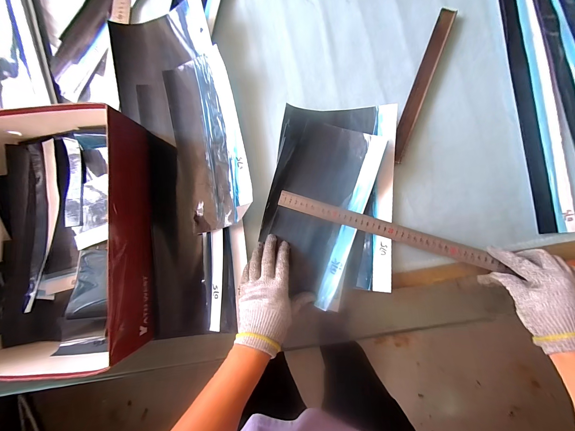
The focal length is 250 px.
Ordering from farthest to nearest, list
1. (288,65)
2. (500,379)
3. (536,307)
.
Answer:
(500,379)
(288,65)
(536,307)

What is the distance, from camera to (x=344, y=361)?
1.945 ft

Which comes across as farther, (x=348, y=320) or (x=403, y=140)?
(x=348, y=320)

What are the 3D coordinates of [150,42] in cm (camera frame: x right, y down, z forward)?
(-27.2, -34.4, 49.5)

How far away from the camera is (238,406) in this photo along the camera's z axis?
12.51 inches

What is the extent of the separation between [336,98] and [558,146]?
0.373m

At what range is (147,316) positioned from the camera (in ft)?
1.425

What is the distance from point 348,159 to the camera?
43.5cm

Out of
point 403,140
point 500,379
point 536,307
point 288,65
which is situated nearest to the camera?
point 536,307

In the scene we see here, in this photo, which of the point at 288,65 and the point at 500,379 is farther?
the point at 500,379

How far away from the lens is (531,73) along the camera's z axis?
422 millimetres

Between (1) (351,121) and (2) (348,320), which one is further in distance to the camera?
(2) (348,320)

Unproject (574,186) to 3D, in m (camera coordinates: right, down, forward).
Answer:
(0.465, -0.047, 0.405)

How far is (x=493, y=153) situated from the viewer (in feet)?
1.422

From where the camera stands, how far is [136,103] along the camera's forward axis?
1.618ft

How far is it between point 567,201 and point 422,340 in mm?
953

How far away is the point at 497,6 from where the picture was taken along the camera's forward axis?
1.446 feet

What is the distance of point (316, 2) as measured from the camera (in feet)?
1.593

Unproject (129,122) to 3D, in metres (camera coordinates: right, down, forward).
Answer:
(-0.274, -0.162, 0.434)

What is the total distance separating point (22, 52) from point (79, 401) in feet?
4.288

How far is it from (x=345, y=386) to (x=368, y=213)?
41.6 centimetres

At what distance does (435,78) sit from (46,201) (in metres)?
0.745

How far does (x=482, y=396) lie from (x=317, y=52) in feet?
4.970
